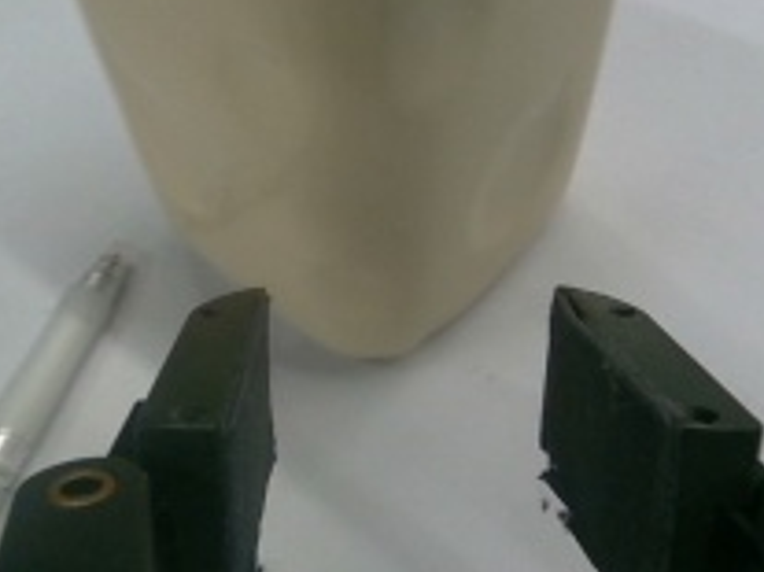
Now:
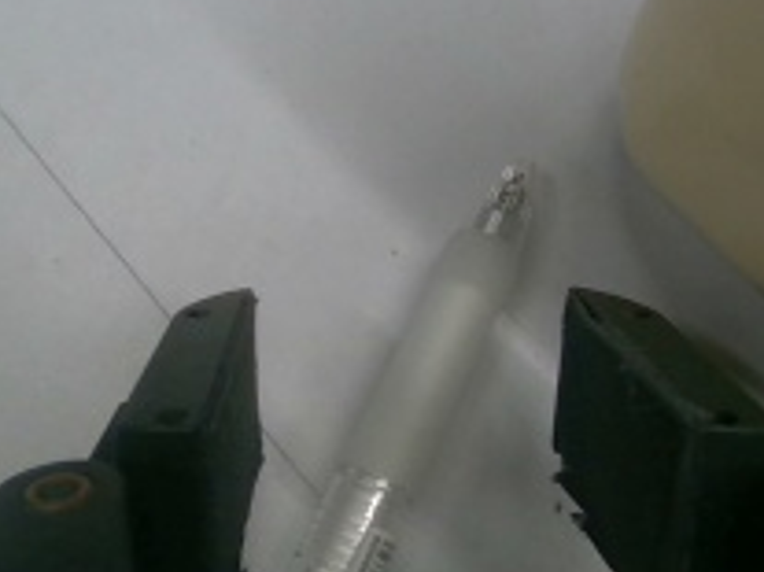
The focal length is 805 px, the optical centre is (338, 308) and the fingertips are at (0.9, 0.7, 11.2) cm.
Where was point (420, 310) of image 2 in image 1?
[48, 339]
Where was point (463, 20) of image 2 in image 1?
[98, 168]
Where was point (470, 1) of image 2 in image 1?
[105, 157]
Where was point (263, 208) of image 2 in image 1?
out of view
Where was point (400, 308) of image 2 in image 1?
[37, 340]
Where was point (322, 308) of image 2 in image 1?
out of view
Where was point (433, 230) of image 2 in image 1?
[60, 290]
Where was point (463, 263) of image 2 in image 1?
[72, 305]
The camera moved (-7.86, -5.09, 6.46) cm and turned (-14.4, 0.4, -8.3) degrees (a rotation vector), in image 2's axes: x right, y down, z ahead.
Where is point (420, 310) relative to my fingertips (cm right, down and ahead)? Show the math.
In image 1: (48, 339)
Lens distortion: small
Without the rotation = (48, 339) rotated by (14.4, -0.4, 8.3) degrees = (47, 90)
Shift in x = 47 − 420 = -373 px
Pixels from centre = 47 − 338 = -291 px
Depth = (focal length × move right − pixels from centre × move ahead) ÷ shift = (805 × (-7.86) − (-291) × 6.46) ÷ (-373) = (-6327.3 − (-1879.86)) ÷ (-373) = -4447.44 ÷ (-373) = 11.9 cm
Right of the camera = (x − centre x) × depth ÷ focal length = (420 − 338) × 11.9 ÷ 805 = 1.2 cm
Down from the camera = (y − centre y) × depth ÷ focal length = (310 − 308) × 11.9 ÷ 805 = 0.0 cm
Offset = (right, down, depth) − fingertips = (1.2, 0.0, 11.9) − (0.9, 0.7, 11.2) = (0.3, -0.7, 0.7) cm
Between the fingers? maybe
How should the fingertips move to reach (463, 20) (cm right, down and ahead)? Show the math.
In image 1: (98, 168)
Lens distortion: small
Without the rotation = (98, 168) rotated by (14.4, -0.4, 8.3) degrees = (111, -93)
Shift in x = 111 − 463 = -352 px
Pixels from centre = 111 − 338 = -227 px
Depth = (focal length × move right − pixels from centre × move ahead) ÷ shift = (805 × (-7.86) − (-227) × 6.46) ÷ (-352) = (-6327.3 − (-1466.42)) ÷ (-352) = -4860.88 ÷ (-352) = 13.8 cm
Right of the camera = (x − centre x) × depth ÷ focal length = (463 − 338) × 13.8 ÷ 805 = 2.1 cm
Down from the camera = (y − centre y) × depth ÷ focal length = (20 − 308) × 13.8 ÷ 805 = -4.9 cm
Offset = (right, down, depth) − fingertips = (2.1, -4.9, 13.8) − (0.9, 0.7, 11.2) = (1.2, -5.6, 2.6) cm
Between the fingers? no
